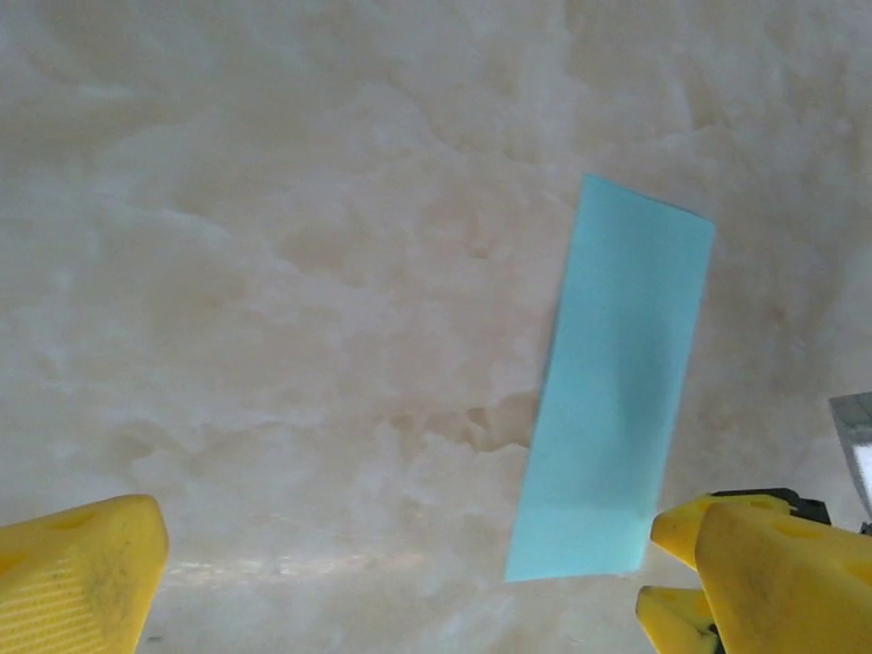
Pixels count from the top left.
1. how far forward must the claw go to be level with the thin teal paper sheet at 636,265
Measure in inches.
7.5 in forward.
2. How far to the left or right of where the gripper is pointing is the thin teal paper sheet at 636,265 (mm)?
It's 104 mm right.
